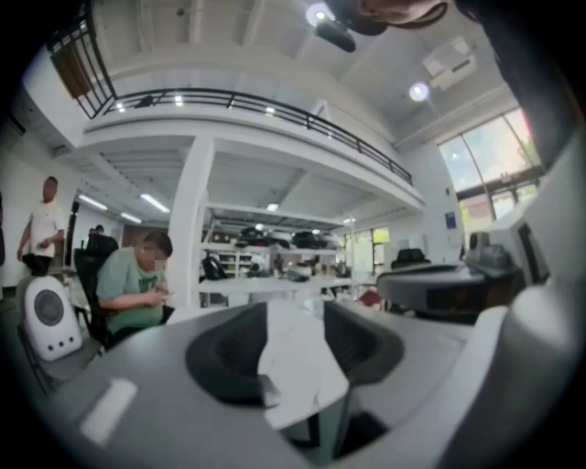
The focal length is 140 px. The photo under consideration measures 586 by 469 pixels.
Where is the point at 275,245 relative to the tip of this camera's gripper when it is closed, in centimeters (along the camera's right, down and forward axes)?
(-19.4, 4.9, 127.6)

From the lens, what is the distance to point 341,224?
185.7 cm

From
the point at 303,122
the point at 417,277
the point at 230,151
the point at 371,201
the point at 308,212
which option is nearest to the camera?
the point at 417,277

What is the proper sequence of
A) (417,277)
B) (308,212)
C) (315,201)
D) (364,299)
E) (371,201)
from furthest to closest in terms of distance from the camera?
(308,212) > (315,201) > (371,201) > (364,299) > (417,277)

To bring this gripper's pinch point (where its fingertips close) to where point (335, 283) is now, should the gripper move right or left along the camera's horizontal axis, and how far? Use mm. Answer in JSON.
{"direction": "right", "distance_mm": 525}

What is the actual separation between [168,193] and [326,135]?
3.889 meters

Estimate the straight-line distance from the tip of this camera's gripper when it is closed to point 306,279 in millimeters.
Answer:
1674

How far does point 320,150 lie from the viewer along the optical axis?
175.5cm

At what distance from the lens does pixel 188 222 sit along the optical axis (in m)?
1.066

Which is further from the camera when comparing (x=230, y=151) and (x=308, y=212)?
(x=308, y=212)

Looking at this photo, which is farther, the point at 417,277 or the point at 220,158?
the point at 220,158

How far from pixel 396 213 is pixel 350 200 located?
1.998 m

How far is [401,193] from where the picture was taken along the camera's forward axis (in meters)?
2.599

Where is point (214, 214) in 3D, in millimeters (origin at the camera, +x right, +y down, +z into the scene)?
(-989, -254, 1589)

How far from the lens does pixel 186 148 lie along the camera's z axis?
137.6 centimetres

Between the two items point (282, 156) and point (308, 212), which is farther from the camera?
point (308, 212)

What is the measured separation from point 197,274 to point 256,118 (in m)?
1.842

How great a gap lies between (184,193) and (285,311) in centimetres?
132.5

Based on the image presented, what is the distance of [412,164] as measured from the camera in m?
3.410

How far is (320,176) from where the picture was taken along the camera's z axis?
7.917 feet

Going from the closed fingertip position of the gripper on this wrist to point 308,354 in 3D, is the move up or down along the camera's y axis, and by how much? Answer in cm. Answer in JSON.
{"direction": "down", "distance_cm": 33.1}

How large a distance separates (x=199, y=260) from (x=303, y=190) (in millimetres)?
2487

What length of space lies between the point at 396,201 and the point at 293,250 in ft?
9.365

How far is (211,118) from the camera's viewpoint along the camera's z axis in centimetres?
118.0

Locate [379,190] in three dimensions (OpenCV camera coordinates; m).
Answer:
(1.649, -0.846, 2.339)

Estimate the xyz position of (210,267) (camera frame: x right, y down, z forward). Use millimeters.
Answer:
(-995, 383, 1483)

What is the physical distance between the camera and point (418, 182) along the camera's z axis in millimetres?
3250
